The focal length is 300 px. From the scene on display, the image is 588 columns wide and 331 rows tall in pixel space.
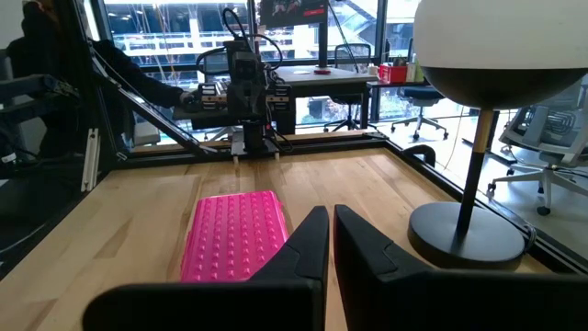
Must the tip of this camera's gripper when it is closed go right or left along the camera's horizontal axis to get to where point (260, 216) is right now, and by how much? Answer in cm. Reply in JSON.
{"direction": "left", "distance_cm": 6.4}

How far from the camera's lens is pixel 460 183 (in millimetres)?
591

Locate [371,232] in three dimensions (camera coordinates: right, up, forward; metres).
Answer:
(0.020, -0.018, 0.082)

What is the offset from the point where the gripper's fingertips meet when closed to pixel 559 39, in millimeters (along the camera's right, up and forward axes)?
(220, 131, 154)

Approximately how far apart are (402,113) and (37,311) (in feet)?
12.196

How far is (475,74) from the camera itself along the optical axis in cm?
30.3

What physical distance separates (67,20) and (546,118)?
2.437 m

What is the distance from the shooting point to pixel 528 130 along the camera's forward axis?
200.1cm

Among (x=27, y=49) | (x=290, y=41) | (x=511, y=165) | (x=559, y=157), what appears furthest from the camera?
(x=290, y=41)

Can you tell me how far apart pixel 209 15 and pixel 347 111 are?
1791 millimetres

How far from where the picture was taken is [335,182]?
641 millimetres

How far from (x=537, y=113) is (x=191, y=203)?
2289 millimetres

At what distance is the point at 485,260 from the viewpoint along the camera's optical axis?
0.372m

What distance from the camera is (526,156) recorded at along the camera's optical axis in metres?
2.234

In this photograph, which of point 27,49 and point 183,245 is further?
point 27,49

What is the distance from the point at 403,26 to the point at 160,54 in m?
2.727

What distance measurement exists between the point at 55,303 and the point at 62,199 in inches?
12.23

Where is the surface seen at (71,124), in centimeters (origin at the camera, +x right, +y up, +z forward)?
(-55.4, 10.3, 72.1)

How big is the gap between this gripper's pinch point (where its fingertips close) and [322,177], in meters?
0.554

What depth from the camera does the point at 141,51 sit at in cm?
314.7

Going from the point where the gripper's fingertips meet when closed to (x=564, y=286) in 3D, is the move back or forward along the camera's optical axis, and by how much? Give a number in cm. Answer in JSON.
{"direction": "back", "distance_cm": 7.4}

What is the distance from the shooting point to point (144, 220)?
0.523 m

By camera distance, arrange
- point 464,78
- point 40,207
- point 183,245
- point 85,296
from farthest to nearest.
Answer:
point 40,207
point 183,245
point 85,296
point 464,78

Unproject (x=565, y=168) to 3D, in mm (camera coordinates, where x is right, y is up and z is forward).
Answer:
(1783, -10, 1991)

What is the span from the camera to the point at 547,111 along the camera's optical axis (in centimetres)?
190.4

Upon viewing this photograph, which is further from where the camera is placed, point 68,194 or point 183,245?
point 68,194

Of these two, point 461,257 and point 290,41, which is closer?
point 461,257
